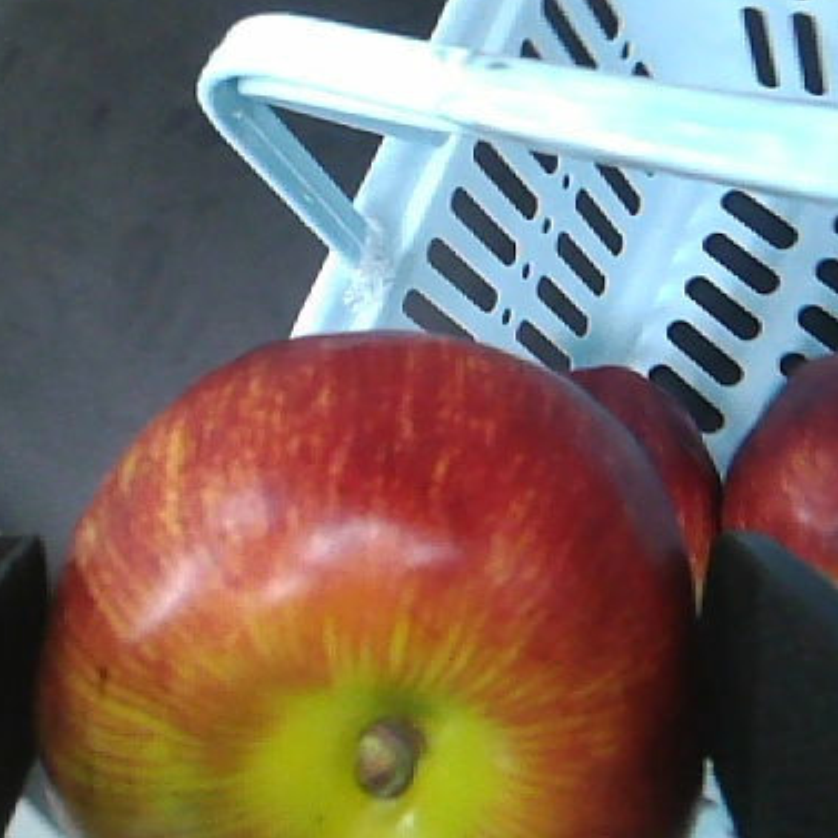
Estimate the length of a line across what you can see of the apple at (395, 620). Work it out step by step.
Real span ≈ 6.2 cm
Edges: (52, 620), (694, 620)
Span in the image = 694 − 52 = 642 px
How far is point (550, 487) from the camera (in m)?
0.101
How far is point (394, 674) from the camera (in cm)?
9.4
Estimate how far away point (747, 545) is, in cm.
10.9
